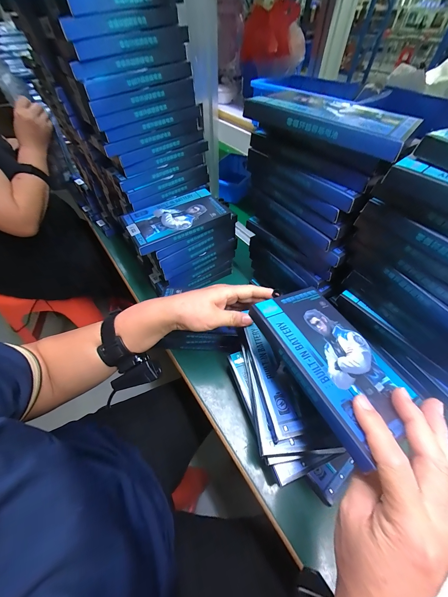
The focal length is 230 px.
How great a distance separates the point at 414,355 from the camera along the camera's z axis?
27.4 cm

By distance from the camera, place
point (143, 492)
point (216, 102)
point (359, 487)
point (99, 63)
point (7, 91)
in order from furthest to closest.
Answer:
1. point (7, 91)
2. point (216, 102)
3. point (143, 492)
4. point (99, 63)
5. point (359, 487)

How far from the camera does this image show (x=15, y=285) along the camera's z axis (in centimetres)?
76.9

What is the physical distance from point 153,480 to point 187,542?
0.451ft

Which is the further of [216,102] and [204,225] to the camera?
[216,102]

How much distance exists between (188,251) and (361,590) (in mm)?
406

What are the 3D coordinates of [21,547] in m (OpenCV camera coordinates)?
(-0.142, 0.175, 0.164)

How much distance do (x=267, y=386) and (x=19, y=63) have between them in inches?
40.10

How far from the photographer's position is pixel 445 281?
21.6 cm

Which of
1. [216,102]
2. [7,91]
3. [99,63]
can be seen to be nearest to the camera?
[99,63]

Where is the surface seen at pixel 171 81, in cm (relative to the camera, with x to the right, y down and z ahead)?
(-7.9, -32.5, 35.0)

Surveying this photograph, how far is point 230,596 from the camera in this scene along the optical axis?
1.193ft

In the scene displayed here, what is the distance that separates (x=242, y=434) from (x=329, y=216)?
12.22 inches

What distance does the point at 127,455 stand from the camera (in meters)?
0.381

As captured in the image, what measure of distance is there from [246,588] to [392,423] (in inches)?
16.23

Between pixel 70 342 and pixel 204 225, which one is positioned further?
pixel 204 225

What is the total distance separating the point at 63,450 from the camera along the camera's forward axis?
24.2cm

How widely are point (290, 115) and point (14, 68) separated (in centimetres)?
91.8

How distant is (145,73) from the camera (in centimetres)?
33.1

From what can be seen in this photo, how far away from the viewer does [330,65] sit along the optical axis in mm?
594

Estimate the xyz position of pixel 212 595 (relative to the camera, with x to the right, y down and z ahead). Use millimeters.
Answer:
(-18, 463, 363)

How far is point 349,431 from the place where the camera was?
18.4 cm

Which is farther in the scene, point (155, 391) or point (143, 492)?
point (155, 391)
